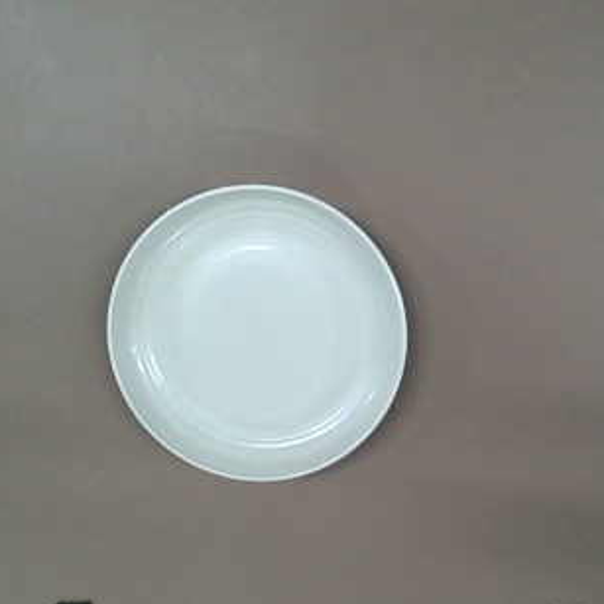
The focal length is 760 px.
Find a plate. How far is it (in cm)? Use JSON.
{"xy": [256, 325], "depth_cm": 52.3}
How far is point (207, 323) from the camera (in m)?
0.52
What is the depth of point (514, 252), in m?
0.52
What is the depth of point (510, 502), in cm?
54.6
